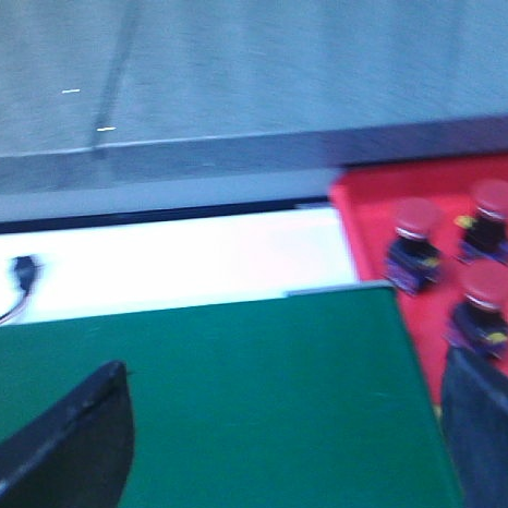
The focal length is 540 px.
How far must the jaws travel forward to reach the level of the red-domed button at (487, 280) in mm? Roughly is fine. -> About 231 mm.
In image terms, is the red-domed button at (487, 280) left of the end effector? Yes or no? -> no
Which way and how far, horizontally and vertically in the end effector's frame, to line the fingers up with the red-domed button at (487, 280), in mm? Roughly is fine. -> 133 mm right, 74 mm down.
